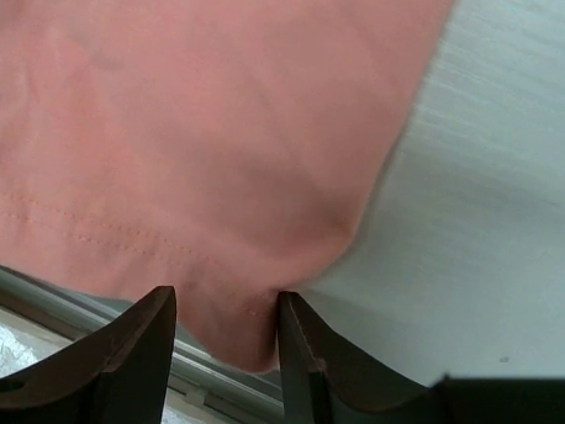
Find the shirt. Give the pixel, then the depth in cm. -> <159, 96>, 14.5 cm
What's the camera depth reading for point <503, 298>? -> 14.4 cm
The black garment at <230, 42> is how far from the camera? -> I can't answer that: there isn't a black garment in the photo.
